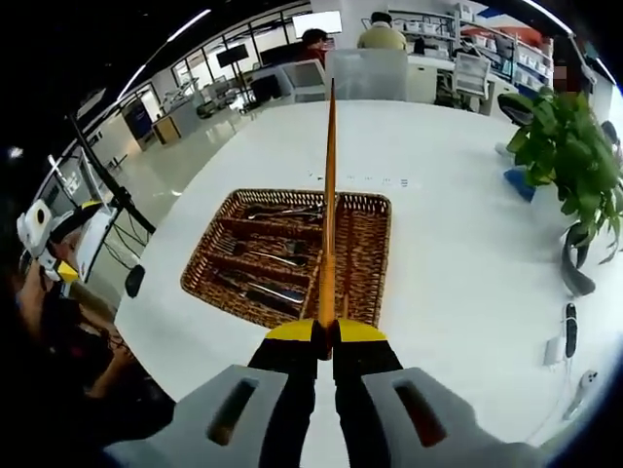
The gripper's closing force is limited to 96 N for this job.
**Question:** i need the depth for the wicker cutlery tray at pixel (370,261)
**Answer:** 33.3 cm

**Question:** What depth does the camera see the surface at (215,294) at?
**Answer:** 34.0 cm

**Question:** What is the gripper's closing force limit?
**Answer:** 96 N

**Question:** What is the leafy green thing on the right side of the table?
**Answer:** A potted plant

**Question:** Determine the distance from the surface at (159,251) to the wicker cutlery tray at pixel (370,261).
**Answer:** 56.6 cm

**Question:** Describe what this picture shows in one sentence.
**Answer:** A gripper holds a long, thin brown stick upright over a woven tray of cutlery on a white table, with an office in the background.

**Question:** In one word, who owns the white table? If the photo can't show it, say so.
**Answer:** Unknown

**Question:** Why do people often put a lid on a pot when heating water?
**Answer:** A lid keeps heat in, so the water boils sooner.

